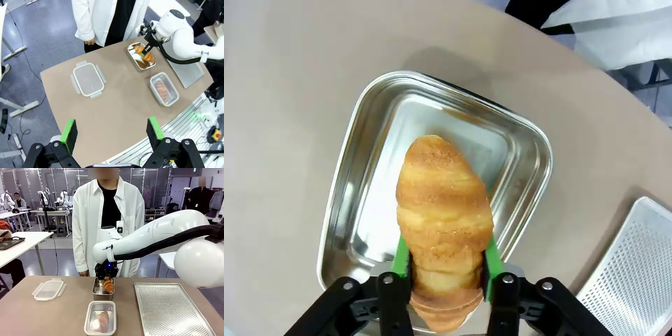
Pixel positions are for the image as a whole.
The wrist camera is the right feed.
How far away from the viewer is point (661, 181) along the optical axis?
213 mm

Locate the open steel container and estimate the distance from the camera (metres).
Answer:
[536,150], 0.167 metres

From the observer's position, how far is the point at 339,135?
0.20 meters

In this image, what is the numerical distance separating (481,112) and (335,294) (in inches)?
5.83

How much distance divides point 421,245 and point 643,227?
265 mm

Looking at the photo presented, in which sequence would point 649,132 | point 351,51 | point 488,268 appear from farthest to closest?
point 649,132, point 351,51, point 488,268

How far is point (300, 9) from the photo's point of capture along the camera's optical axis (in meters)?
0.16

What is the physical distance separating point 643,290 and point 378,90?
406 millimetres

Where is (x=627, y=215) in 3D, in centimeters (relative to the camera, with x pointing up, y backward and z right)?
(-4.5, -22.1, 19.0)

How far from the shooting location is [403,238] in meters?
0.13

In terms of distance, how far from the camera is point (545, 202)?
0.22 meters

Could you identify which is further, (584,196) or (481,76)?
(584,196)

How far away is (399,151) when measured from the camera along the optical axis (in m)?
0.20

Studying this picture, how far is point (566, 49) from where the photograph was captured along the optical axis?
17.9cm

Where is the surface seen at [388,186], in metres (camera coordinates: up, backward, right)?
(-0.012, -0.204, -0.050)

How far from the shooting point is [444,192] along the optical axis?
0.375 feet

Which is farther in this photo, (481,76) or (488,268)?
(481,76)
